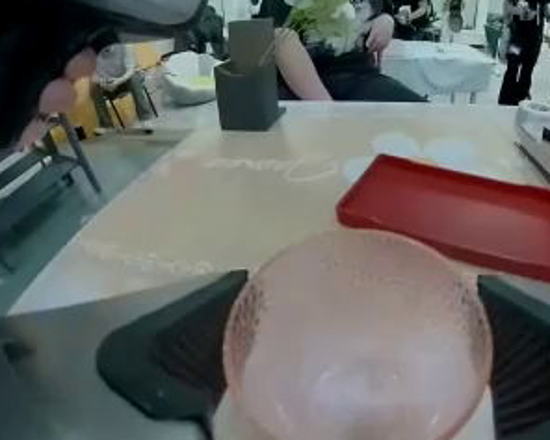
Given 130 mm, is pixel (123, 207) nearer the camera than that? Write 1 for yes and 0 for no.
0
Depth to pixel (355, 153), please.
324 mm
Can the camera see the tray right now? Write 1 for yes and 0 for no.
1
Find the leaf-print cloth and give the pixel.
No leaf-print cloth in view
